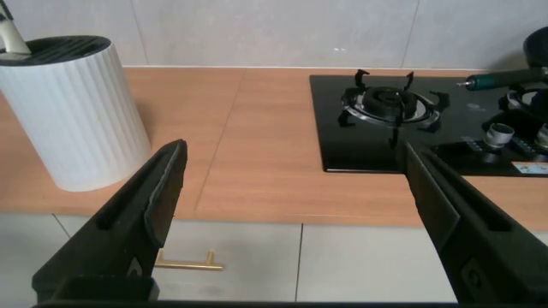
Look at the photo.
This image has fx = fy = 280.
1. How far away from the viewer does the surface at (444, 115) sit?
Roughly 22.2 inches.
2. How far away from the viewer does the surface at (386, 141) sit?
Roughly 19.5 inches.
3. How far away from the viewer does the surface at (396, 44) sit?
Roughly 32.3 inches.
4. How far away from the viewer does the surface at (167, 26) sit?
Roughly 32.3 inches.
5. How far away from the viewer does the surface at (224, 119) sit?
Roughly 22.3 inches.
